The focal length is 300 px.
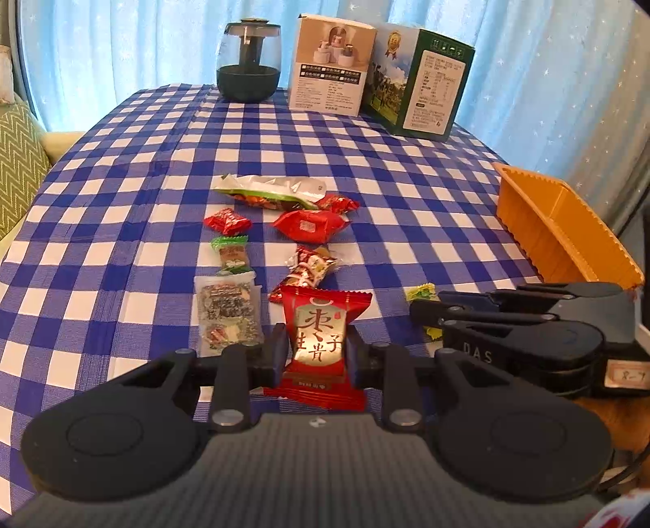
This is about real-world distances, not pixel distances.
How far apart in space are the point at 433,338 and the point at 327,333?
0.376ft

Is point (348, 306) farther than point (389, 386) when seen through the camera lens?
Yes

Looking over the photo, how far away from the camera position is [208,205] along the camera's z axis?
0.284m

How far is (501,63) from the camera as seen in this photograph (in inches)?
24.52

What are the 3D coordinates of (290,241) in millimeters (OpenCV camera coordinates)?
(-23, -13, 266)

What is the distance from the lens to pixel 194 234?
25.3 centimetres

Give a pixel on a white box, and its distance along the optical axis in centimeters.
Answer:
[331,67], 46.2 centimeters

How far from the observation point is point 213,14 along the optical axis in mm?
592

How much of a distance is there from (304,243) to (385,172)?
18.4 centimetres

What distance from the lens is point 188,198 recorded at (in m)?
0.285

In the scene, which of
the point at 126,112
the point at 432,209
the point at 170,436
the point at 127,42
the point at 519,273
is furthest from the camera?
the point at 127,42

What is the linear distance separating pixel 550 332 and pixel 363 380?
3.79 inches

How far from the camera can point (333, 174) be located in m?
0.356

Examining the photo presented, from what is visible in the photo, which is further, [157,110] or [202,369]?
[157,110]

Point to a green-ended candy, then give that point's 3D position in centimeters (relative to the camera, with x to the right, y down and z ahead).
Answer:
(232, 254), at (-6.4, -0.2, 22.8)

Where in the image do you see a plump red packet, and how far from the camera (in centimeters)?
[311, 226], 25.3 centimeters

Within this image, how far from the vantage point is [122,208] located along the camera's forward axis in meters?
0.259

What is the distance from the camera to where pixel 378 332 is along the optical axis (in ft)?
0.704

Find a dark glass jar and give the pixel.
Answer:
[249, 61]

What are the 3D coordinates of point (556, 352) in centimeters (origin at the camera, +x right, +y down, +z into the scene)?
(9.9, 4.0, 9.1)

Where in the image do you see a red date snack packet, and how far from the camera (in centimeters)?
(321, 337), 13.8 centimeters

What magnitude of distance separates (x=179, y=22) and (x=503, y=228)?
0.940 metres

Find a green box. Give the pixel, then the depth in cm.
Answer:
(423,81), 42.5 cm
